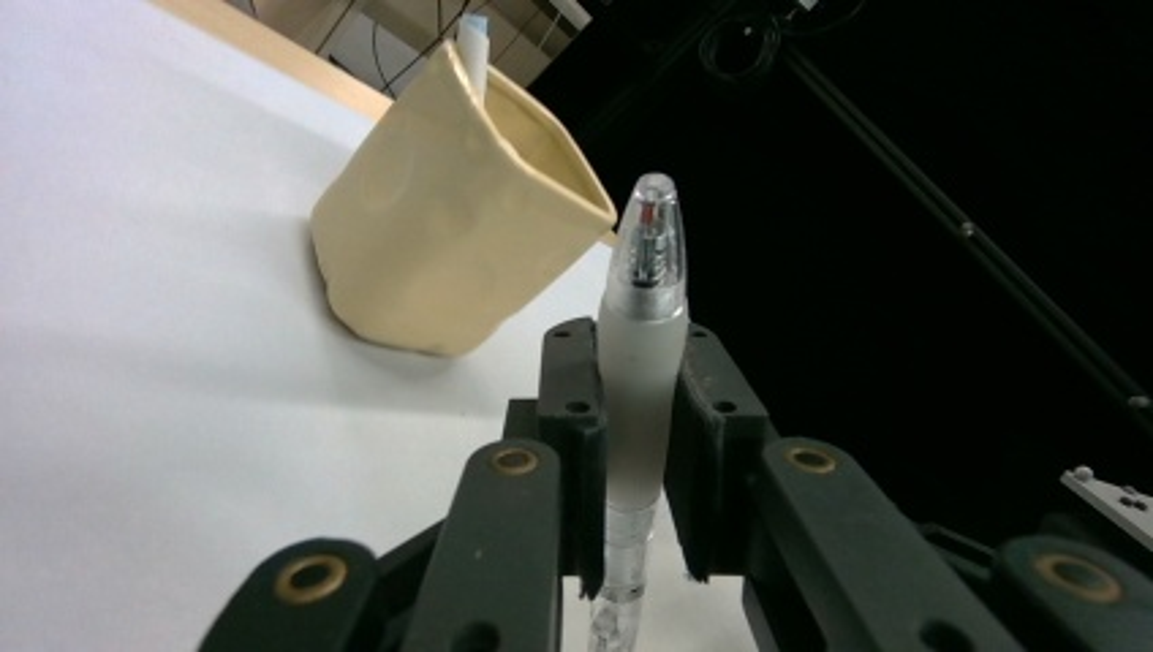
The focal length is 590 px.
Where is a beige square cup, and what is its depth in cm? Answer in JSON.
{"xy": [463, 210], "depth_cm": 21.7}
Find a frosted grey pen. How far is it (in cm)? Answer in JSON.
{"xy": [643, 321], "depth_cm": 8.5}
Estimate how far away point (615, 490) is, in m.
0.098
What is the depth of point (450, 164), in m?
0.216
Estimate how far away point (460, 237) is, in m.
0.224
